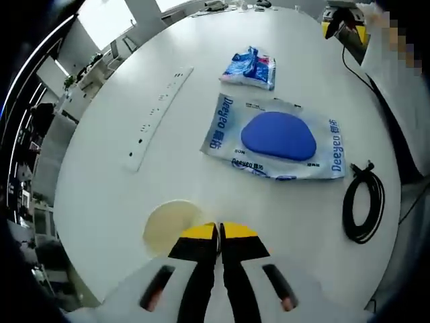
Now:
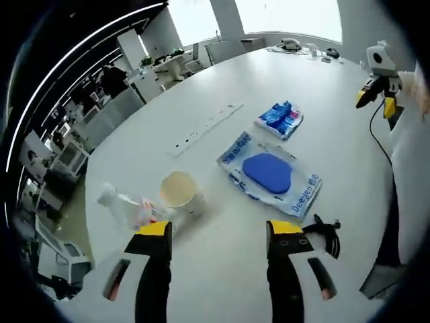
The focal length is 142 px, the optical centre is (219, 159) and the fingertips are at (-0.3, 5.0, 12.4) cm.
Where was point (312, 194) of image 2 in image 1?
[341, 144]
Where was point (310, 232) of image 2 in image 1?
[357, 186]
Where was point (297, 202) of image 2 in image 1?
[333, 160]
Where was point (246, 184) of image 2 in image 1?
[263, 164]
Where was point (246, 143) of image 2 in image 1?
[229, 109]
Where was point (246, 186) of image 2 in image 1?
[265, 167]
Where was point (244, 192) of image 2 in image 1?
[268, 177]
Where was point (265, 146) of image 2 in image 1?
[256, 103]
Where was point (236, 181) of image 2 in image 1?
[248, 167]
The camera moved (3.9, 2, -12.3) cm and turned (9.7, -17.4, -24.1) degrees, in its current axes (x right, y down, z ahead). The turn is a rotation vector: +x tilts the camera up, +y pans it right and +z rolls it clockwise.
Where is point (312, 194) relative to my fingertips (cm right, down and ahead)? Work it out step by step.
Same point in image 1: (341, 144)
Lens distortion: too large to triangulate
Depth ~ 21.0 cm
Right of the camera ~ 16.7 cm
Down from the camera ~ 6.3 cm
Offset = (right, down, depth) - fingertips = (16.7, 6.3, 21.0) - (-0.3, 5.0, 12.4) = (17.0, 1.3, 8.6) cm
Would the fingertips close on that exact spot? no
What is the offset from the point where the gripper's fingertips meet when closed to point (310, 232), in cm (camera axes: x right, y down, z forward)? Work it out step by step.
Same point in image 1: (357, 186)
Lens distortion: too large to triangulate
Depth ~ 17.8 cm
Right of the camera ~ 15.2 cm
Down from the camera ~ 12.1 cm
Offset = (right, down, depth) - fingertips = (15.2, 12.1, 17.8) - (-0.3, 5.0, 12.4) = (15.5, 7.1, 5.4) cm
Would the fingertips close on that exact spot? no
